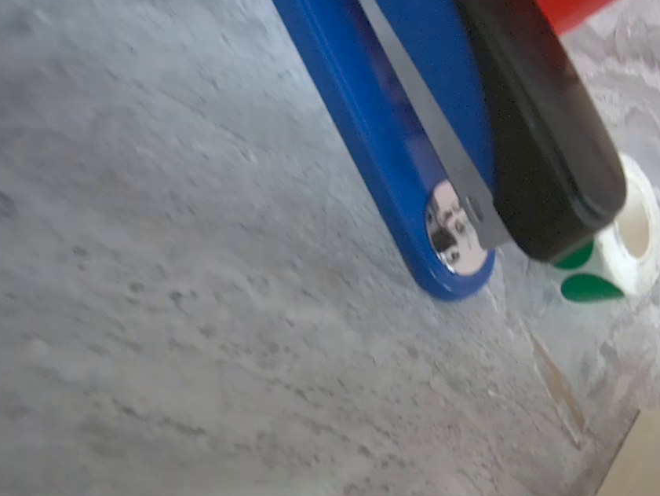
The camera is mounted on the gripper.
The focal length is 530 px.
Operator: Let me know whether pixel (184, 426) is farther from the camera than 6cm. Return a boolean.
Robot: true
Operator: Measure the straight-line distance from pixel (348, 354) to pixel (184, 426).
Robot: They're about 4.6cm apart.
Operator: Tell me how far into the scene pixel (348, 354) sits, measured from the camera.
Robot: It's roughly 14.9cm from the lens.
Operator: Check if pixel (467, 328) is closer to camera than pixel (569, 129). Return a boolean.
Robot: false
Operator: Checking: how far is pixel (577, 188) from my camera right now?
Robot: Depth: 11.8cm.
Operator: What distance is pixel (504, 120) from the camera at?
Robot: The depth is 12.3cm.
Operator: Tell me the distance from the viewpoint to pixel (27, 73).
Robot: The depth is 12.7cm.
